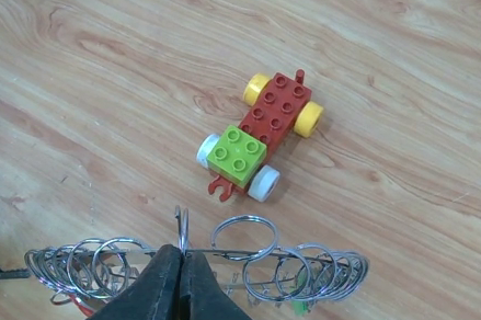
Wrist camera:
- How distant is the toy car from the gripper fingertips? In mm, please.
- 197 mm.
